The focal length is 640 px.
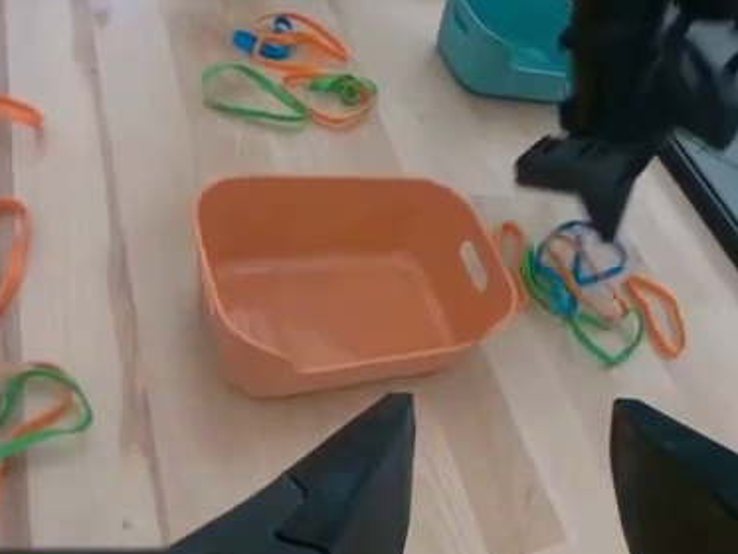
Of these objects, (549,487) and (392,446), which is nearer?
(392,446)

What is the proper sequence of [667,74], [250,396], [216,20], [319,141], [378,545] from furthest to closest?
1. [216,20]
2. [319,141]
3. [667,74]
4. [250,396]
5. [378,545]

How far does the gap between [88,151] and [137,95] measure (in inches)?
2.42

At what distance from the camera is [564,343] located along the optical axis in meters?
0.411

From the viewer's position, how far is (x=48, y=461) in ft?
0.912

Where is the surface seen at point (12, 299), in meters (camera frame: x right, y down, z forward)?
(-0.162, 0.011, 0.319)

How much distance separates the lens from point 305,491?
0.071 metres

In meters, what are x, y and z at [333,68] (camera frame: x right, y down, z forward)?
(-0.025, -0.162, 0.519)

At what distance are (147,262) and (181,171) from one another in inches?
2.87

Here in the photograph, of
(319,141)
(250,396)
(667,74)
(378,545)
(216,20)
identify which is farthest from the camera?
(216,20)

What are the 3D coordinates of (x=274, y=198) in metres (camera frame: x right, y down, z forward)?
(-0.047, -0.040, 0.342)

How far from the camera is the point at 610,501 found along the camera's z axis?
0.344 metres

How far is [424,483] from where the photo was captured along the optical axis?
1.046ft

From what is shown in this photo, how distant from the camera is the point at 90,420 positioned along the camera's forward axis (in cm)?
28.8

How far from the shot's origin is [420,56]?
579mm

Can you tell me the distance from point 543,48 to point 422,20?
13.0 centimetres

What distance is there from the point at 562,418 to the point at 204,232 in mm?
226

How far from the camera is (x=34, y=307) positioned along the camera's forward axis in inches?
12.60

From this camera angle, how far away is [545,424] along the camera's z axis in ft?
1.195

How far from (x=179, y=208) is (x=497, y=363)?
0.205m

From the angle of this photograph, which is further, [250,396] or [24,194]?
[24,194]

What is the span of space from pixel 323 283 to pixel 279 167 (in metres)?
0.097

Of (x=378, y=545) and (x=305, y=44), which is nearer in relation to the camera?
(x=378, y=545)
